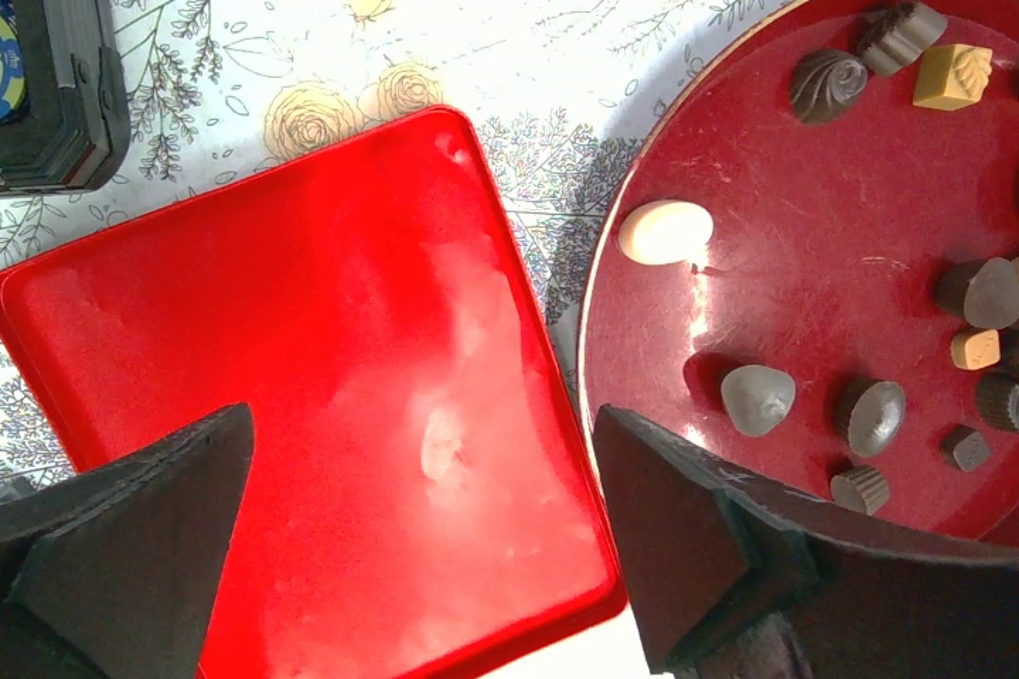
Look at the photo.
gripper opening for the chocolate located at column 832, row 71 = 1 inch.
